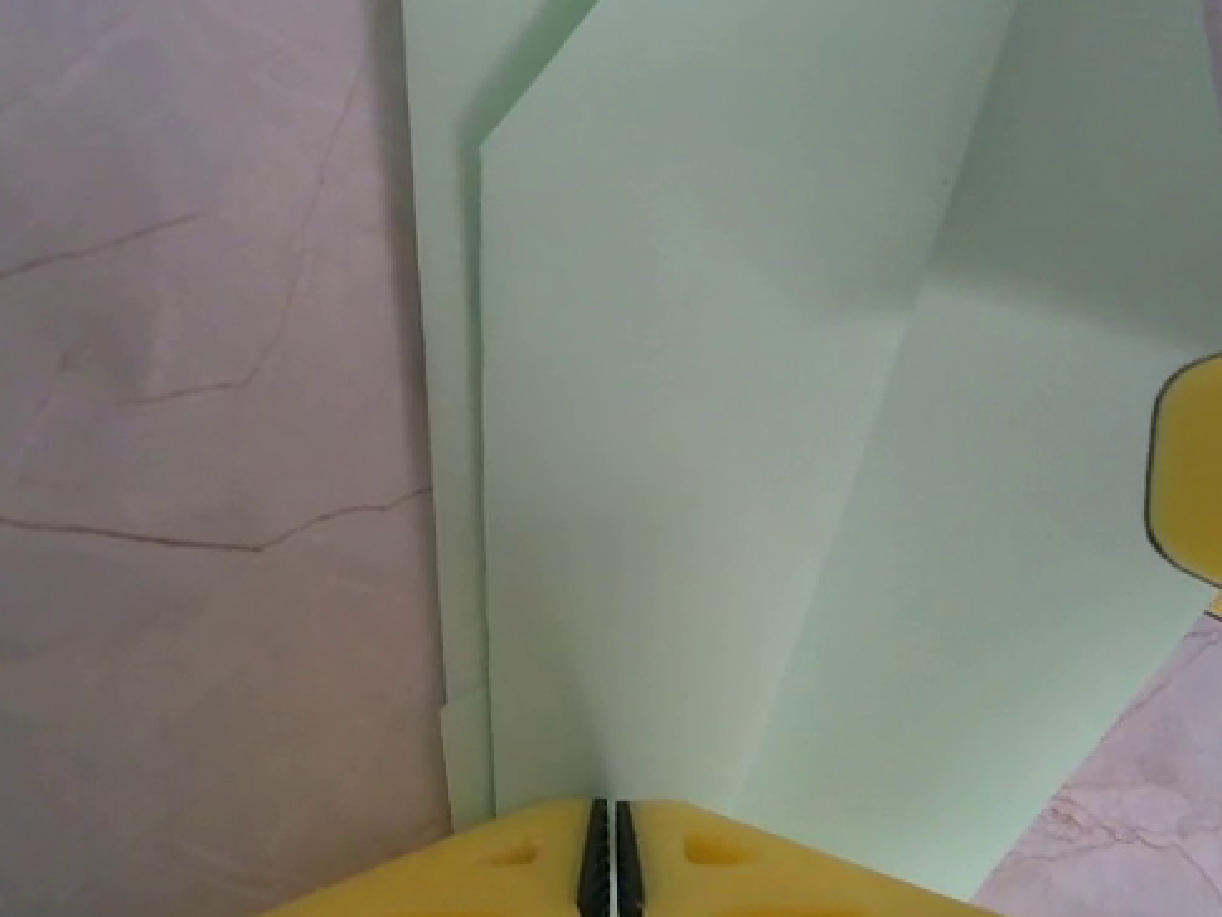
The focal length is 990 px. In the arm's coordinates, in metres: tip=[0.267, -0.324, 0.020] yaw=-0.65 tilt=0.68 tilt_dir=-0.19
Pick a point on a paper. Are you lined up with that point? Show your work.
Paper: at (721, 180)
Where the gripper would land if it went straight down: (598, 838)
Offset right in the image: about 0.012 m
Offset up in the image: about 0.062 m
Image right, in the arm's axes = (cos(yaw), sin(yaw)) = (cos(-0.65), sin(-0.65)) = (0.796, -0.605)
Image up, in the arm's axes = (-sin(yaw), cos(yaw)) = (0.605, 0.796)
Move = offset right * image right + offset up * image up = 0.012 * (0.796, -0.605) + 0.062 * (0.605, 0.796) = (0.047, 0.042) m
New position = tip + move = (0.267, -0.324) + (0.047, 0.042) = (0.314, -0.282) m
Distance to move = sqrt(0.047^2 + 0.042^2) = 0.063 m
Lined up (within 0.02 m)? 0.063 >= 0.02, so no
